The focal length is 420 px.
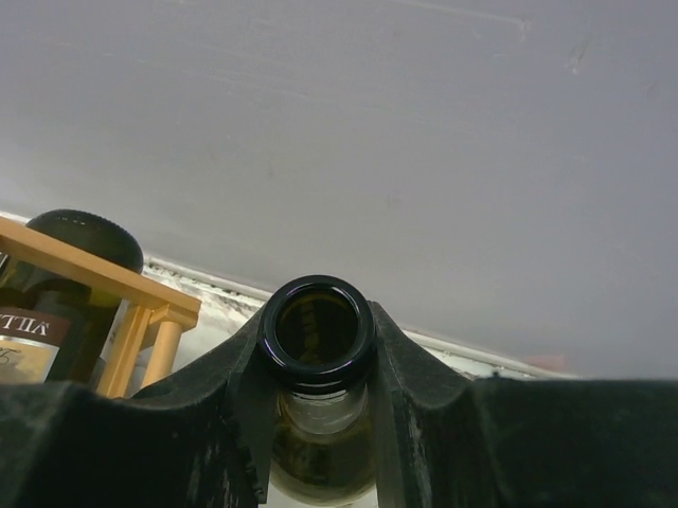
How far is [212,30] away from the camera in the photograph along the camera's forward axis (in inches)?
8.41

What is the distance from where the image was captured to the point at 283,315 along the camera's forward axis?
123 millimetres

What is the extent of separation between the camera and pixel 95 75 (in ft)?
0.87

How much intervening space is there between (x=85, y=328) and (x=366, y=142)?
0.19 meters

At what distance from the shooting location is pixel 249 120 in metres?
0.26

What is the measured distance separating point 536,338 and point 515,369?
0.05 m

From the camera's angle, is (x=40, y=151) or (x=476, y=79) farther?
(x=40, y=151)

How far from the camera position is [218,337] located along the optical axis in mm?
406

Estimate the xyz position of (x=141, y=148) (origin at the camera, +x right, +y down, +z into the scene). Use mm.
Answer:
(-153, -82, 313)

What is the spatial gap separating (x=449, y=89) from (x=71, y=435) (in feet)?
0.68

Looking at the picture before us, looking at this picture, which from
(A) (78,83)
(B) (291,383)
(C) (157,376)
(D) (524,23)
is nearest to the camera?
(B) (291,383)

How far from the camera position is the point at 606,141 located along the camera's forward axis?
20.1cm

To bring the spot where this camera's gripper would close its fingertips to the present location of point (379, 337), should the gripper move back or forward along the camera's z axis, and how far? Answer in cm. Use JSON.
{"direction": "back", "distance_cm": 4.1}

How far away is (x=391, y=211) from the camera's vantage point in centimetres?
28.9

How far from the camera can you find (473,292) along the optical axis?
0.34 meters

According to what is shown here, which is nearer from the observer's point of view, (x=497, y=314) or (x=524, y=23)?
(x=524, y=23)

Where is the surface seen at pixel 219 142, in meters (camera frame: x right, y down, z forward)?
(-0.084, -0.078, 0.283)

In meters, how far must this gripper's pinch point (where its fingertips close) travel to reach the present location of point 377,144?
0.13

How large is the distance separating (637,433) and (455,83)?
0.20 m

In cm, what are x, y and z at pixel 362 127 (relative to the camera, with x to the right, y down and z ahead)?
(1.2, -7.5, 23.9)

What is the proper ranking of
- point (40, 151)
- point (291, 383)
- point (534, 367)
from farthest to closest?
point (534, 367) > point (40, 151) > point (291, 383)

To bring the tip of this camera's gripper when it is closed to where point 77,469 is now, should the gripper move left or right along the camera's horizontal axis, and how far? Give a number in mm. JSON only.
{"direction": "left", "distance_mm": 21}

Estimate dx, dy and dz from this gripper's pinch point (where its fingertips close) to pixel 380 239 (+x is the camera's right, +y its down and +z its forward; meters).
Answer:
(0.035, -0.033, 0.172)

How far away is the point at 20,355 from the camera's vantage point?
20.3 cm

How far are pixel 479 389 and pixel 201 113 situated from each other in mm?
271

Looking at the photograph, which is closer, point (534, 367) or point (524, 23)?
point (524, 23)

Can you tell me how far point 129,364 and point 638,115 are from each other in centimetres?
28.5
